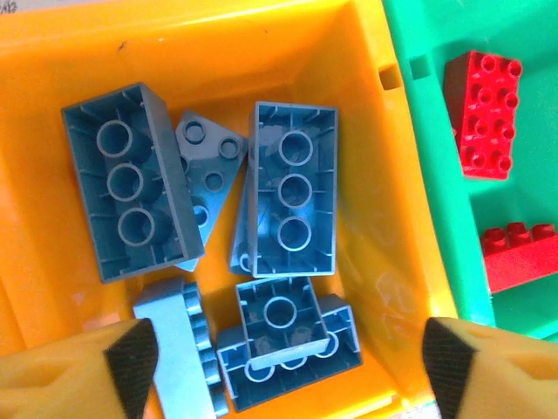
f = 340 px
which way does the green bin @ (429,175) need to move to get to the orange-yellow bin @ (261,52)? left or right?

left

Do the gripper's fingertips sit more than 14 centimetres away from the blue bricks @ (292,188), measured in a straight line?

no

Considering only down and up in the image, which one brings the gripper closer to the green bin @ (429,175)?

up

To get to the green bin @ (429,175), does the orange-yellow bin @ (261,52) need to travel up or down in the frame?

down

